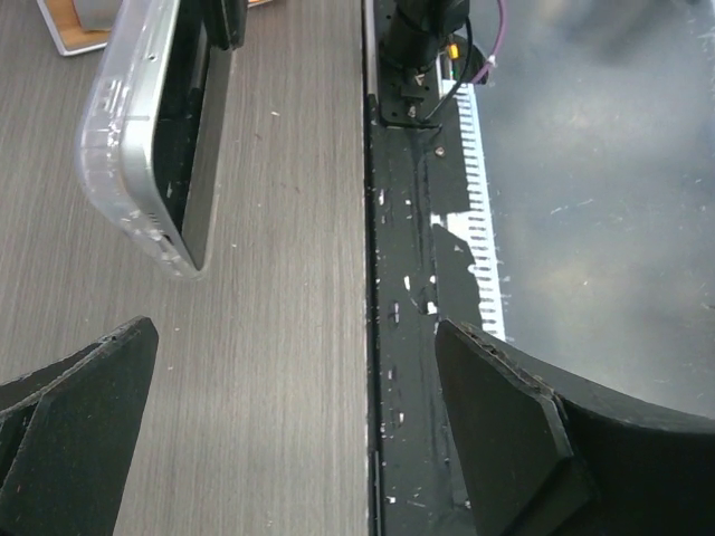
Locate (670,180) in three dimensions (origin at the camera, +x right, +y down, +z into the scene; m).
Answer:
(0.367, -0.103, 0.601)

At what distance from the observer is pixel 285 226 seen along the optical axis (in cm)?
47.5

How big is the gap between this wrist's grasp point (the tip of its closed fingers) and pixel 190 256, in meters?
0.04

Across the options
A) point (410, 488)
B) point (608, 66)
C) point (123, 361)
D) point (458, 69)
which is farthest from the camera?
point (608, 66)

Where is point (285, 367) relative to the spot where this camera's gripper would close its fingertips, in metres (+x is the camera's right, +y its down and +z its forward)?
(-0.048, 0.071, 0.281)

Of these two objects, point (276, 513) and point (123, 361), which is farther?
point (276, 513)

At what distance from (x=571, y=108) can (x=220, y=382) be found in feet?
1.69

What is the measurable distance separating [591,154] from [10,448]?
63.4 cm

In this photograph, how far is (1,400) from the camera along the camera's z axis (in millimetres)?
78

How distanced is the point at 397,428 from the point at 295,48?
426mm

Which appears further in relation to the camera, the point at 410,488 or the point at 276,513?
the point at 410,488

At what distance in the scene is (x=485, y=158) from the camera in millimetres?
554

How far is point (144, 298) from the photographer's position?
42.0 cm

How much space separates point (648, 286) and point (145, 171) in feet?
1.85

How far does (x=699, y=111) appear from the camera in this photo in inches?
25.69

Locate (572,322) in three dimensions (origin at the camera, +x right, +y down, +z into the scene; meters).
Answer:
(0.215, 0.055, 0.507)

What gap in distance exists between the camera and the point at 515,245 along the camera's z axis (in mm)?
524

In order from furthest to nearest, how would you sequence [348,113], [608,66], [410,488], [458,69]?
[608,66], [458,69], [348,113], [410,488]

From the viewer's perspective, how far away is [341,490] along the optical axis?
15.99 inches

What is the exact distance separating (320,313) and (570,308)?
0.845 ft

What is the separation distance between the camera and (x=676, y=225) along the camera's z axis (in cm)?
58.0

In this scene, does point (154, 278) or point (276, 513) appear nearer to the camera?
point (276, 513)

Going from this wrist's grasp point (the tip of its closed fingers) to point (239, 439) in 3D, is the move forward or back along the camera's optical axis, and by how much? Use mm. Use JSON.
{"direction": "forward", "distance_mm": 252}

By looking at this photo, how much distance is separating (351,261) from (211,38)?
1.017 feet

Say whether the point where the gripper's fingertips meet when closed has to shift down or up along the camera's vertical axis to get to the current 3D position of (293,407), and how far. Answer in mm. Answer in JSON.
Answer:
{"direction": "down", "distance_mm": 103}

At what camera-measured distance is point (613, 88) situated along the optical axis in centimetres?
63.4

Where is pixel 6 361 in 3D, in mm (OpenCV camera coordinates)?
(-295, 78, 376)
